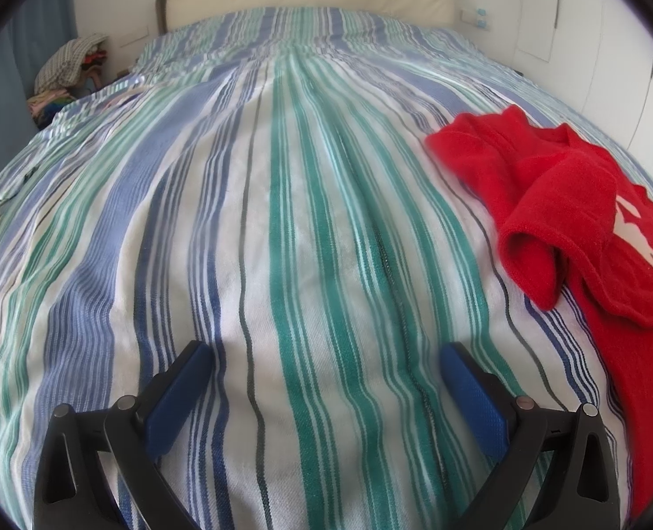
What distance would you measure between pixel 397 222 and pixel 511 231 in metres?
0.052

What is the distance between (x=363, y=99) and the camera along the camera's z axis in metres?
0.232

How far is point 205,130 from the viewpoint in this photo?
186mm

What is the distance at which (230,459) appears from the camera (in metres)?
0.061

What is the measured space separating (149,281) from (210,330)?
4.1 centimetres

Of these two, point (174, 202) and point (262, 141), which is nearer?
point (174, 202)

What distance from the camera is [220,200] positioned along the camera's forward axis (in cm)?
12.9

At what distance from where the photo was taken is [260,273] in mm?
101

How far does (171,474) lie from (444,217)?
0.158 meters

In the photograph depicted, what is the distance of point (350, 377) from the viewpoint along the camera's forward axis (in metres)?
0.079

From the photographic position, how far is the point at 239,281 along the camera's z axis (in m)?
0.099

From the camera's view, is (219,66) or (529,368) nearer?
(529,368)

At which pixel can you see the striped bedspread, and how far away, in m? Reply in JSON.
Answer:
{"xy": [284, 239], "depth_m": 0.112}

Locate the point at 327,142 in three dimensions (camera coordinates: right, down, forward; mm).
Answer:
(0, -80, 165)

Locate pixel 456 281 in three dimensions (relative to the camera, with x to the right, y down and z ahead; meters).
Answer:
(0.053, 0.006, 0.101)

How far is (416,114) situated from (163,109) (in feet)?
0.977

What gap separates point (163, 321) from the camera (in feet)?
0.292

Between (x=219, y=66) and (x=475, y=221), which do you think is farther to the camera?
(x=219, y=66)
